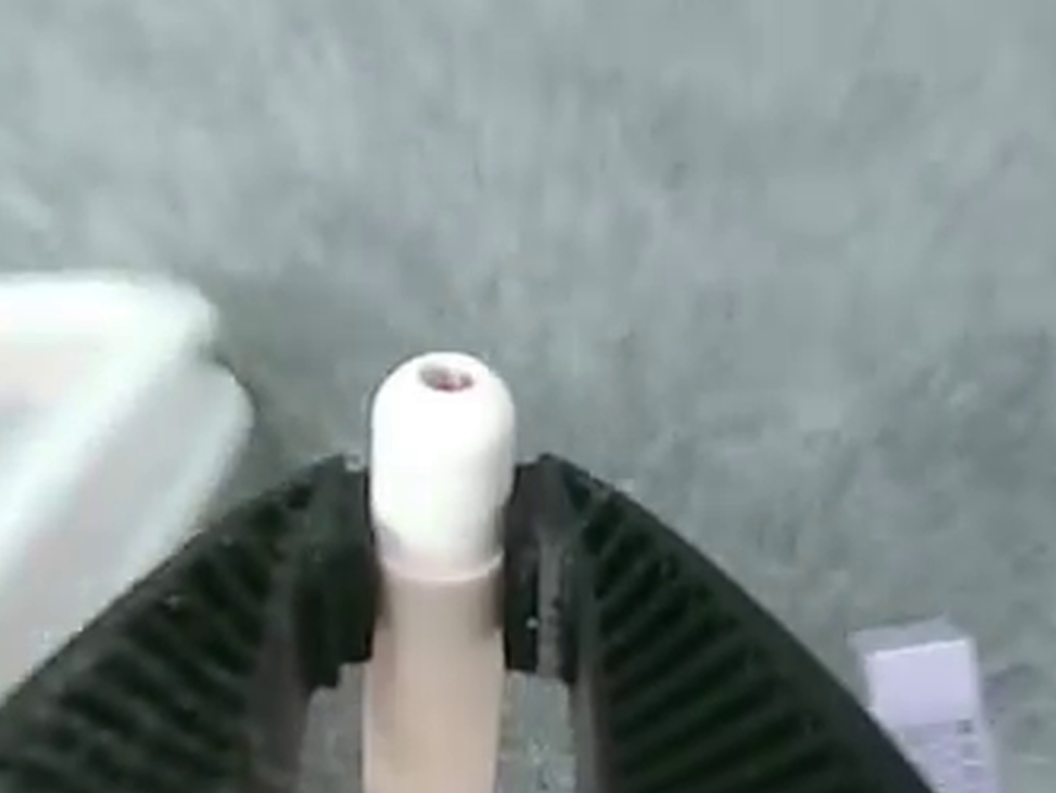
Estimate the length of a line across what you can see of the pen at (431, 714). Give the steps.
Physical size: about 1.4 cm
Edges: (362, 713), (498, 716)
Size in pixels = sqrt((498 - 362)^2 + (716 - 713)^2) = 136 px
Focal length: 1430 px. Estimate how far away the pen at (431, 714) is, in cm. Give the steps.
Depth = focal length * physical size / size in pixels = 1430 * 1.4 / 136 = 14.7 cm
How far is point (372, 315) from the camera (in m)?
0.212
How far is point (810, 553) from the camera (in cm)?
21.0
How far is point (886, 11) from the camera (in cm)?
20.3
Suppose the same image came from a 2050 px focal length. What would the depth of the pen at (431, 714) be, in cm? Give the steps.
Depth = focal length * physical size / size in pixels = 2050 * 1.4 / 136 = 21.1 cm
